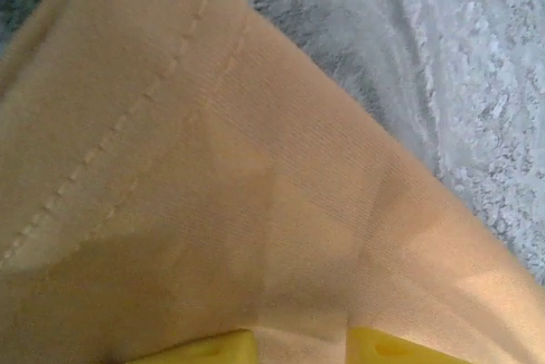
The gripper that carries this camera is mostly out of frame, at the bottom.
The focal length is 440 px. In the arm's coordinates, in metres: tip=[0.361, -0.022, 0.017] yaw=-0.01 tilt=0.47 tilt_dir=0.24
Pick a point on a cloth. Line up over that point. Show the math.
Cloth: pixel (180, 183)
Going straight down, the gripper lands at: (294, 349)
Gap right in the image ≈ -0.020 m
Gap up in the image ≈ 0.042 m
Image right, in the arm's axes = (cos(yaw), sin(yaw)) = (cos(-0.01), sin(-0.01)) = (1.000, -0.010)
Image up, in the arm's axes = (-sin(yaw), cos(yaw)) = (0.010, 1.000)
Move = gap right · image right + gap up · image up = -0.020 · (1.000, -0.010) + 0.042 · (0.010, 1.000) = (-0.020, 0.042) m
New position = tip + move = (0.361, -0.022) + (-0.020, 0.042) = (0.341, 0.020) m
Distance to move = √((-0.020)² + 0.042²) = 0.047 m
Already lined up (within 0.02 m)? 0.047 ≥ 0.02, so no
